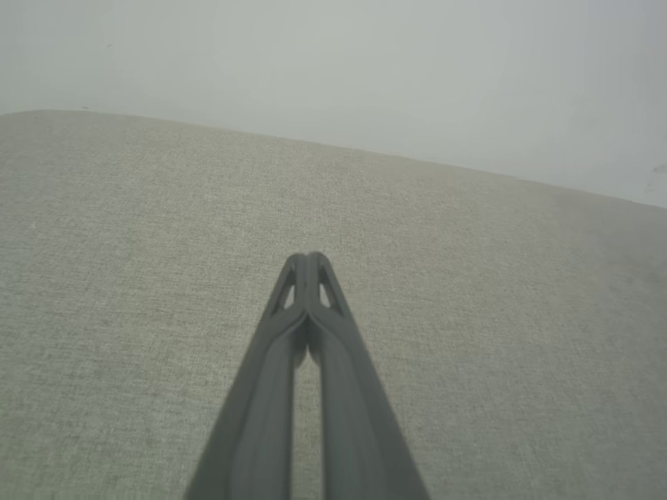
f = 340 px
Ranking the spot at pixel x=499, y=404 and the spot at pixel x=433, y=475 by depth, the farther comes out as the spot at pixel x=499, y=404.
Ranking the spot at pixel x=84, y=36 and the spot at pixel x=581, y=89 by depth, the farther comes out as the spot at pixel x=581, y=89.
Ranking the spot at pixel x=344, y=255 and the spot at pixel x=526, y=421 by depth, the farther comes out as the spot at pixel x=344, y=255.
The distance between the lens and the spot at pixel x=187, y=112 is 584 millimeters.
